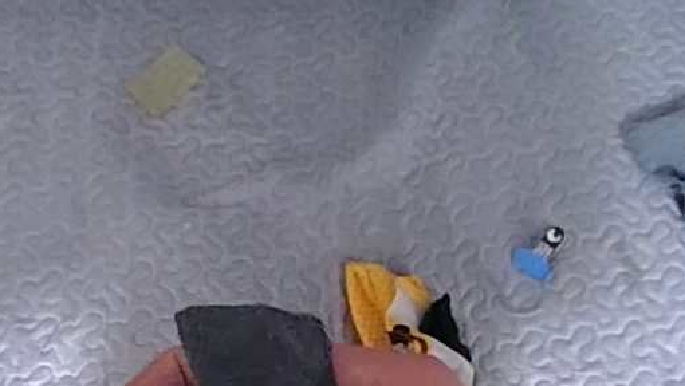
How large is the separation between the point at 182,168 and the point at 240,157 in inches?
2.30

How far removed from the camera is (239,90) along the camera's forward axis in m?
0.790

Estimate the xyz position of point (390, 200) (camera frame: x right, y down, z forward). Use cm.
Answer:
(4.7, 0.8, 74.7)

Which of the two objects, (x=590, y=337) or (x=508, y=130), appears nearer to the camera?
(x=590, y=337)

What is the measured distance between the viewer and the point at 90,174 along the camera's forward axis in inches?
29.71

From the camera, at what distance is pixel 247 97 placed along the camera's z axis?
78.8 centimetres

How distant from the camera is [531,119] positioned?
0.782m

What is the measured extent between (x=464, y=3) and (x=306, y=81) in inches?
6.99

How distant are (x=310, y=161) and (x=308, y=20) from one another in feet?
0.546

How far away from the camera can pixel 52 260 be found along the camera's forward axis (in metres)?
0.737

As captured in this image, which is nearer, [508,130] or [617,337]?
[617,337]

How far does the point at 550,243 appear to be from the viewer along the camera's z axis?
0.718 m

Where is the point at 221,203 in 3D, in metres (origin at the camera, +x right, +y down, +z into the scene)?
(-0.119, 0.010, 0.747)

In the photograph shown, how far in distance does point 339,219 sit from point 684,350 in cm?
34.1

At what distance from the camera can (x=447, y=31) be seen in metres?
0.778

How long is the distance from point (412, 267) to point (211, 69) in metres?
0.295

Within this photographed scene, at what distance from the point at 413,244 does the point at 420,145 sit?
0.333ft

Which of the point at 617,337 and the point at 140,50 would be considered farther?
the point at 140,50

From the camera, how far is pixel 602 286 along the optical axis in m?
0.719

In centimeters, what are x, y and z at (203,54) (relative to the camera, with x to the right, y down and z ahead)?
(-14.7, -14.5, 80.4)

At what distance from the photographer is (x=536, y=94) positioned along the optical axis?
791mm
